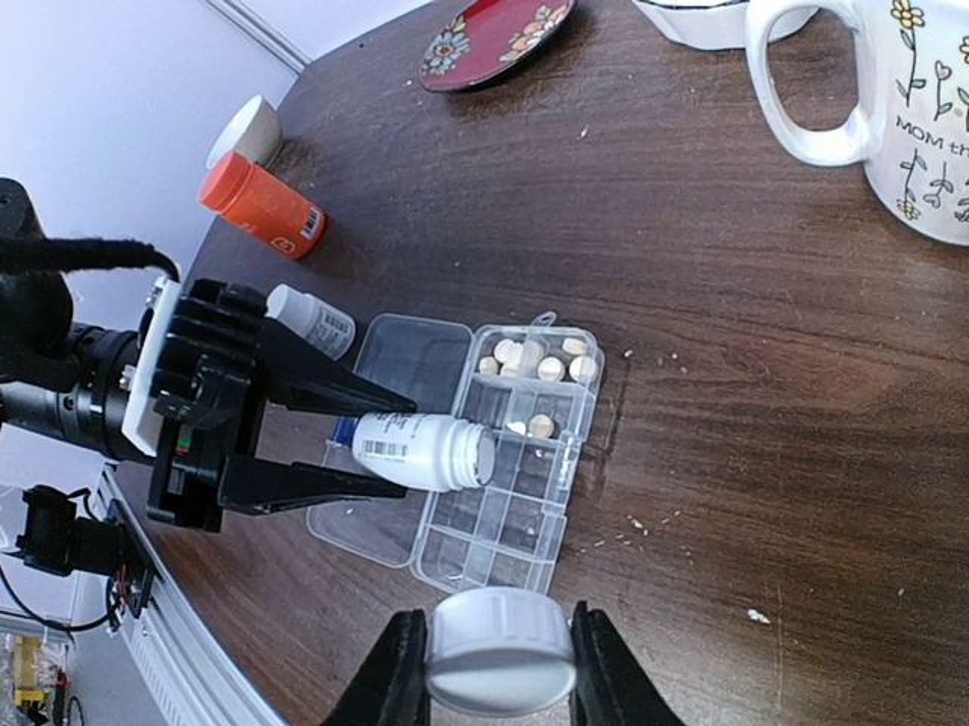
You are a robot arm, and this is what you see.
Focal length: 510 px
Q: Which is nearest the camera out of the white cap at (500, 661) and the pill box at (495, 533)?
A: Comparing how far the white cap at (500, 661) and the pill box at (495, 533) are from the camera, the nearer is the white cap.
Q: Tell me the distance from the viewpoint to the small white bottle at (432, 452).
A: The distance from the camera to the small white bottle at (432, 452) is 0.196 m.
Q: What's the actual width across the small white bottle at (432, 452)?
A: The small white bottle at (432, 452) is approximately 0.030 m in width.
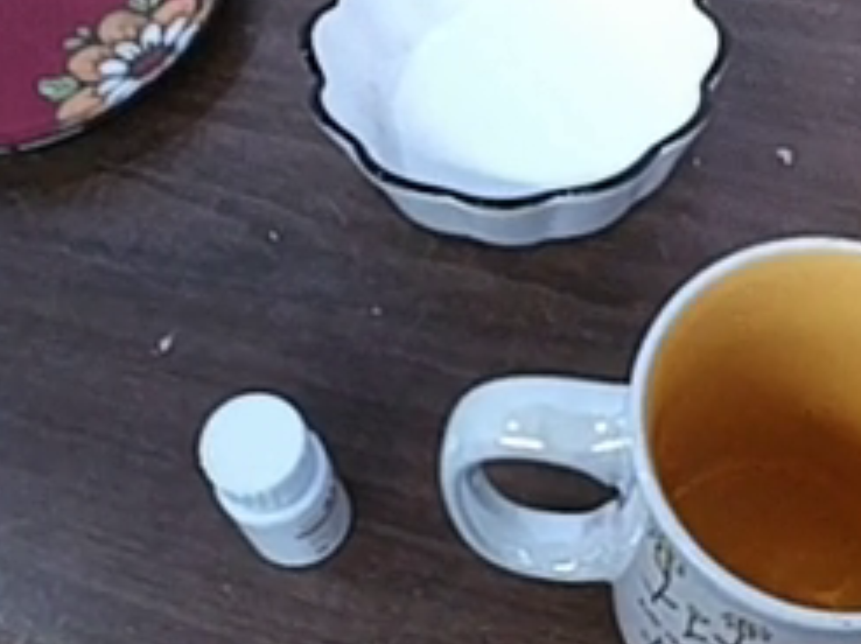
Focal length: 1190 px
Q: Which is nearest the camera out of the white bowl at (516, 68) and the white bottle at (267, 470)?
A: Comparing how far the white bowl at (516, 68) and the white bottle at (267, 470) are from the camera, the nearer is the white bottle.
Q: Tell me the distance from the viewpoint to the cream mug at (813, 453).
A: The distance from the camera to the cream mug at (813, 453) is 0.322 m.
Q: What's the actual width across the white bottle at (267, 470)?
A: The white bottle at (267, 470) is approximately 0.031 m in width.
